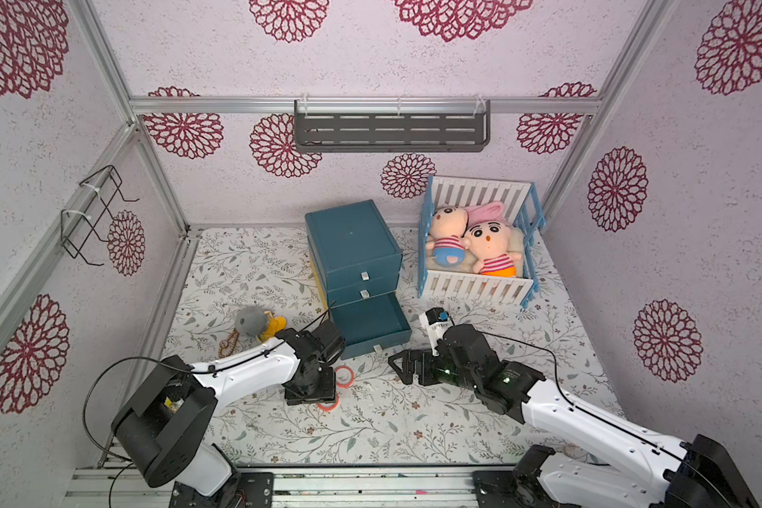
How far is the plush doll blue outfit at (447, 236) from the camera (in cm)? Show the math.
Edges: (444, 266), (450, 206)
True span ~ 17.1 cm
Apparent span = sqrt((450 - 444)**2 + (266 - 206)**2) = 60 px
Focal length ~ 380 px
Depth = focal length * true span / apparent span = 380 * 17.1 / 60 = 108.3 cm
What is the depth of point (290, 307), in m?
1.05
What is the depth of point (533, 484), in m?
0.65
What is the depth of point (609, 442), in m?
0.47
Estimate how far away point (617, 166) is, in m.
0.94
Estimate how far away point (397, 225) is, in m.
1.25
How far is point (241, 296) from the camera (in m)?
1.07
